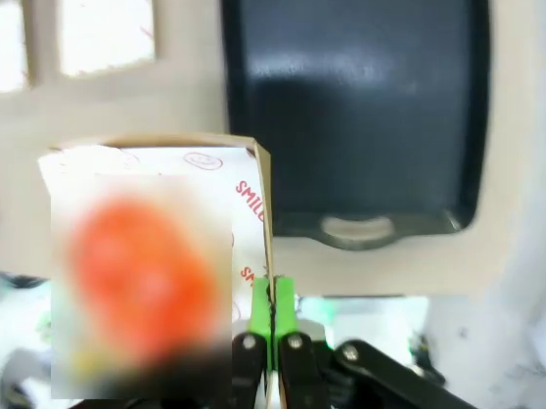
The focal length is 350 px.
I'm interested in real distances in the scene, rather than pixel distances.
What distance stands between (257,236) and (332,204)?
27.1 cm

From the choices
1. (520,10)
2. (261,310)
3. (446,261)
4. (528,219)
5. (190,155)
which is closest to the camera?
(261,310)

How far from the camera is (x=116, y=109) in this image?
39.8cm

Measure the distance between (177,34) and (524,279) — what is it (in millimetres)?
1517

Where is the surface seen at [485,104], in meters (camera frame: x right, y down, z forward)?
(0.231, -0.108, 0.326)

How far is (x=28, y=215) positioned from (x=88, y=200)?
1.469 ft

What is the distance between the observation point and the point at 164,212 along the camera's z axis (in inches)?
5.92

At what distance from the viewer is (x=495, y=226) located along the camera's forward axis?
0.41 metres

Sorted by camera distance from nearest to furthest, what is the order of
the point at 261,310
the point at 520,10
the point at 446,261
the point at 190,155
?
the point at 261,310
the point at 190,155
the point at 520,10
the point at 446,261

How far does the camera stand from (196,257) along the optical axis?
0.15 metres

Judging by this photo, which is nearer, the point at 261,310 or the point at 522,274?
the point at 261,310

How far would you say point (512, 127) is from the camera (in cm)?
35.4

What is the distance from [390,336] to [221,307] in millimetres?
537

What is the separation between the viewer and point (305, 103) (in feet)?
1.21

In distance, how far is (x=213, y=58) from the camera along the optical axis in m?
0.36

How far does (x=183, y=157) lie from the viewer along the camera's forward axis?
0.15 meters

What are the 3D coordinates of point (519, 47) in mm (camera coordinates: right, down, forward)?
(290, -183, 315)

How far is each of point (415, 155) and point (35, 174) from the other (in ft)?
1.72

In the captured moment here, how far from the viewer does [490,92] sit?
12.49 inches

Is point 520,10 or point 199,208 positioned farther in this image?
point 520,10

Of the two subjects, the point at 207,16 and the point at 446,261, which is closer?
the point at 207,16

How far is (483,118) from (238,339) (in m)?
0.36

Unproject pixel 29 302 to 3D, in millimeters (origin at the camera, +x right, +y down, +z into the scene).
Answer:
(-592, 242, 699)
